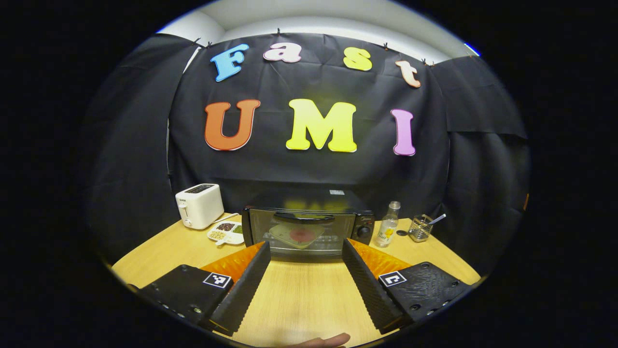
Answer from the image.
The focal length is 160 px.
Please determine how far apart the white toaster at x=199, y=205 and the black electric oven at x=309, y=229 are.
The distance is about 0.405 metres.
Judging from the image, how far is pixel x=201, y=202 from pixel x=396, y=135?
Best guess: 0.950 metres.
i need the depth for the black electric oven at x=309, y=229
Somewhere near 0.357 metres.
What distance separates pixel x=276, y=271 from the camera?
0.337 metres, roughly.
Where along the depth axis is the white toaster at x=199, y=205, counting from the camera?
0.451 metres from the camera.
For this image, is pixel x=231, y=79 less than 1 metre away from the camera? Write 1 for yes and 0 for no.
1
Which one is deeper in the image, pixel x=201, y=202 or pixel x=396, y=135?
Pixel x=396, y=135 is the more distant one.
